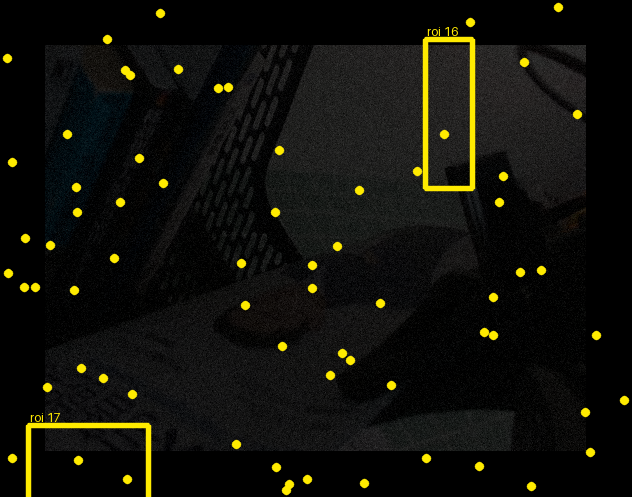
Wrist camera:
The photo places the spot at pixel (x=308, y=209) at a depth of 762 millimeters.
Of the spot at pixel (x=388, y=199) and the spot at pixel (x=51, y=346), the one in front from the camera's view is the spot at pixel (x=51, y=346).
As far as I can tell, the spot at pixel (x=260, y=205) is 548 millimeters from the camera.
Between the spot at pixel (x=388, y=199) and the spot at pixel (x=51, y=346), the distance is 622 millimeters.
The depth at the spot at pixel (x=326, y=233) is 751 millimeters.
